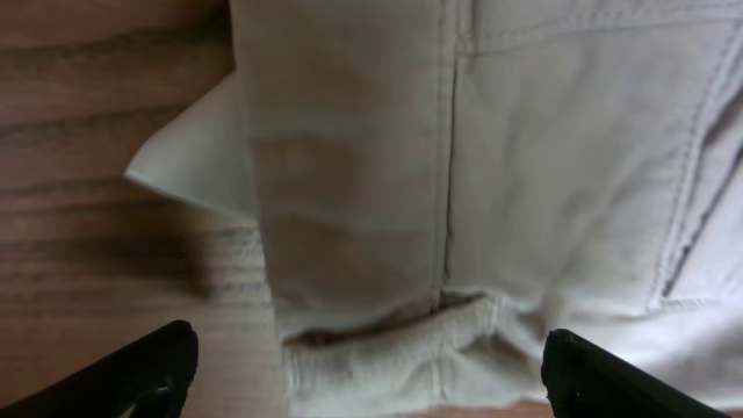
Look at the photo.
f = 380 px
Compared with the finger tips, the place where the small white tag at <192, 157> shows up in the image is higher.
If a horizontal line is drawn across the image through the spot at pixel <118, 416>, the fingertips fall above it.
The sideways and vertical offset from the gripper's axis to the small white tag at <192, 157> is 3.8 cm left and 4.7 cm up.
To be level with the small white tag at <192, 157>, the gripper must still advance 0.6 cm.
